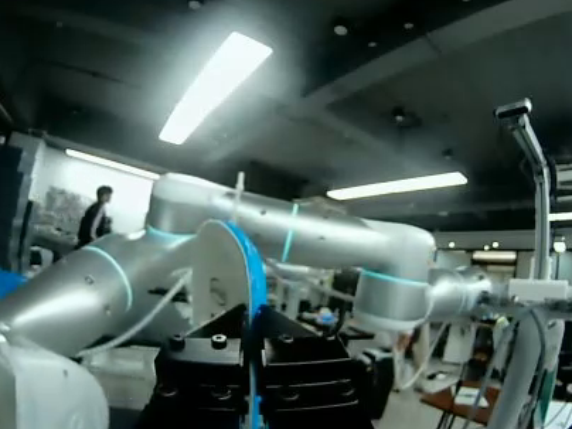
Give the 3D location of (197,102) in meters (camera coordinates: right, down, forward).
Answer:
(-0.723, -0.933, 2.293)

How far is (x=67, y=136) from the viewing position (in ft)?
11.543

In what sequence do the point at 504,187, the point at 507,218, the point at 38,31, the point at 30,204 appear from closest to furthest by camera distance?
the point at 30,204 → the point at 38,31 → the point at 504,187 → the point at 507,218

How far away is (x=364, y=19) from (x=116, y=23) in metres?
2.025

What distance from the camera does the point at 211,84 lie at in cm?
203.8

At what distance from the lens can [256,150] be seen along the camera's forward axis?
408.8 cm

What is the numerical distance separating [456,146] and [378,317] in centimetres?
341.2

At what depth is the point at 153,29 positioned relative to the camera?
1985 millimetres

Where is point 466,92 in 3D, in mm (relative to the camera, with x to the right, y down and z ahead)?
(1692, -1075, 2222)

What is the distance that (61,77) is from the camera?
2519mm

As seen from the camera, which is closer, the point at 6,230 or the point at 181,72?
the point at 6,230

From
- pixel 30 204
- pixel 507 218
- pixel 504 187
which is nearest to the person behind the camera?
pixel 30 204

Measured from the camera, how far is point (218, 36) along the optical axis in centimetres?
209.7

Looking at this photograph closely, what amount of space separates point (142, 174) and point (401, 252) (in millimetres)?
4656

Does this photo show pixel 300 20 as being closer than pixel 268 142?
Yes

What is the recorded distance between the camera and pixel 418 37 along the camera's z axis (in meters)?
1.557

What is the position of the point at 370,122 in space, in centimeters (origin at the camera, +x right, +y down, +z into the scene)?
(93.5, -98.6, 307.1)

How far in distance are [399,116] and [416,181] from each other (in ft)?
3.670

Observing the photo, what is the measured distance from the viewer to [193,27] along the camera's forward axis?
199.4cm

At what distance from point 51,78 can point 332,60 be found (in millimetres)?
3256

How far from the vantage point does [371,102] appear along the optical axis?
2.720 metres

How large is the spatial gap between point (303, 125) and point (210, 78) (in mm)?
1520

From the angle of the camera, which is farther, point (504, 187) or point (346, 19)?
point (504, 187)
